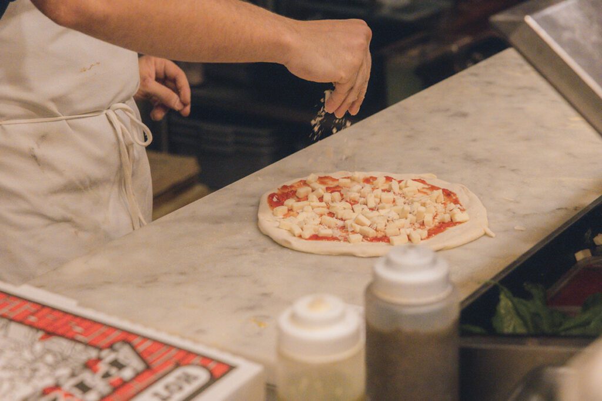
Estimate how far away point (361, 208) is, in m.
1.45
